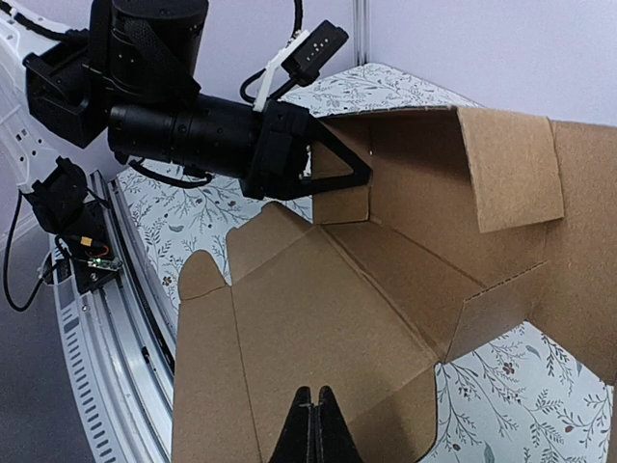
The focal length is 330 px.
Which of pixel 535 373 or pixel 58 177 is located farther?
pixel 58 177

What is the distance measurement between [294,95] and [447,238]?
0.60m

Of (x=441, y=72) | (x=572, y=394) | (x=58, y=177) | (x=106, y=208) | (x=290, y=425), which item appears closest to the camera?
(x=290, y=425)

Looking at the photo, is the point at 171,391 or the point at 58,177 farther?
the point at 58,177

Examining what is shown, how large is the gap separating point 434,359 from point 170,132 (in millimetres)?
201

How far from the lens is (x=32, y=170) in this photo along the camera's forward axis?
29.9 centimetres

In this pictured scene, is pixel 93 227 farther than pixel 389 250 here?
Yes

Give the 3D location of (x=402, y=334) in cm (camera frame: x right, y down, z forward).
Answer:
(4.3, 4.8, 14.2)

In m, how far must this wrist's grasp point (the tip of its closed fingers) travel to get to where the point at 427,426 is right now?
0.05

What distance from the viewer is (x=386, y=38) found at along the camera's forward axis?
738 millimetres

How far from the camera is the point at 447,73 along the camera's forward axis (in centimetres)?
65.7

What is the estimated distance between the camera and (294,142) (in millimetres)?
215

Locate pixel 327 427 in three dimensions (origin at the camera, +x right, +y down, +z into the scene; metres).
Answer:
(0.004, 0.047, 0.068)

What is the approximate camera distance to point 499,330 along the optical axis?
0.12m

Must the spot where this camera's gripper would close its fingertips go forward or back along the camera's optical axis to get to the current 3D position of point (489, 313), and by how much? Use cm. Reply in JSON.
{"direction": "forward", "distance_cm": 2.0}

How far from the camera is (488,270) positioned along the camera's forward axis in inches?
6.08

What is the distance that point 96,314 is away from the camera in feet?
1.17

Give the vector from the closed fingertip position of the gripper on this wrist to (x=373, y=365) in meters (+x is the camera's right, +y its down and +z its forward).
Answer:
(0.027, 0.006, 0.040)

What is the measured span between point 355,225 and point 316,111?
0.43 metres

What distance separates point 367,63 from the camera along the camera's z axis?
32.89 inches

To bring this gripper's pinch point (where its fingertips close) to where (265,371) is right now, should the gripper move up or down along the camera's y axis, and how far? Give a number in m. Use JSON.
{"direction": "down", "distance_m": 0.020}

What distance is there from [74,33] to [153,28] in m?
0.13

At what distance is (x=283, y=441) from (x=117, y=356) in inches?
13.99

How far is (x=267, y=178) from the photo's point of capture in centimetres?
20.7

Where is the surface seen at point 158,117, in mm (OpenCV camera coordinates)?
(-100, -74, 193)

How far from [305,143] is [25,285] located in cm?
51.3

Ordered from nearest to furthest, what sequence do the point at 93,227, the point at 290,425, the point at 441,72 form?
the point at 290,425, the point at 93,227, the point at 441,72
